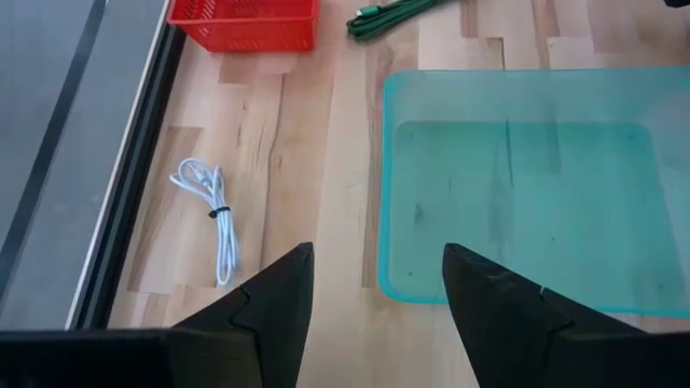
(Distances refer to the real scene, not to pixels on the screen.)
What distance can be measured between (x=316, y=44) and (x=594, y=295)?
359 millimetres

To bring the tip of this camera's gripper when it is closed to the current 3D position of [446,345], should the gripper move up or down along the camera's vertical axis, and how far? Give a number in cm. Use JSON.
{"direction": "down", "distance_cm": 10.1}

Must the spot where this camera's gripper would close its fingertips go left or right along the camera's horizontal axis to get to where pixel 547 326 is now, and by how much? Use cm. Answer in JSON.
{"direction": "right", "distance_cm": 2.4}

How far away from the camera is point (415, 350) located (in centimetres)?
28.2

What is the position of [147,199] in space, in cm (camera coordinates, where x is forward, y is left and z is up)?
(34.8, 20.2, -0.3)

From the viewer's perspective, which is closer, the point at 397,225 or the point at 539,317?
the point at 539,317

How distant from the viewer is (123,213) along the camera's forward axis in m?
0.331

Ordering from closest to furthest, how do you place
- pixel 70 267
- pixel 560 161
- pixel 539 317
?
pixel 539 317 → pixel 560 161 → pixel 70 267

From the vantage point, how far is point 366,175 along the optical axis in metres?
0.333

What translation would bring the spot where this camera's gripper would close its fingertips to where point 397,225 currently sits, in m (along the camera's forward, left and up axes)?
(0.205, -0.034, -0.007)

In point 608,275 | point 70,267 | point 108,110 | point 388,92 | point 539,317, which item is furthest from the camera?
point 108,110

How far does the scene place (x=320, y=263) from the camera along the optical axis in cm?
31.2

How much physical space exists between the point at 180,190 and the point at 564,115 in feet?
1.248

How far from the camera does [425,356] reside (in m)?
0.280

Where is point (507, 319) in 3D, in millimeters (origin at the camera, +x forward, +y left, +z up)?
(71, -33, -25)

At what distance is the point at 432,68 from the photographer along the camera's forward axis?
1.186 feet

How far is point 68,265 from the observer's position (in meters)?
1.280

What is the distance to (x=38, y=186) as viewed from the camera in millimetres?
1390

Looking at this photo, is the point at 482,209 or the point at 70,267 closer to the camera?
the point at 482,209

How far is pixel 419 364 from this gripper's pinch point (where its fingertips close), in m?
0.210

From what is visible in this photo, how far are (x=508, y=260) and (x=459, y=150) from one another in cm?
10.8

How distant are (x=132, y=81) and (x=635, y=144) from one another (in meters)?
1.760

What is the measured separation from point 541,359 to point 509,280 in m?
0.020

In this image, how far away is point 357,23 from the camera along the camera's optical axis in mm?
373

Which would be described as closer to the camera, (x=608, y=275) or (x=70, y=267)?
(x=608, y=275)

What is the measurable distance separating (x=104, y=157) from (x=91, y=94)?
34.0 centimetres

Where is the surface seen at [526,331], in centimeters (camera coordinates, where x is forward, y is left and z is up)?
(6.5, -3.3, -2.5)
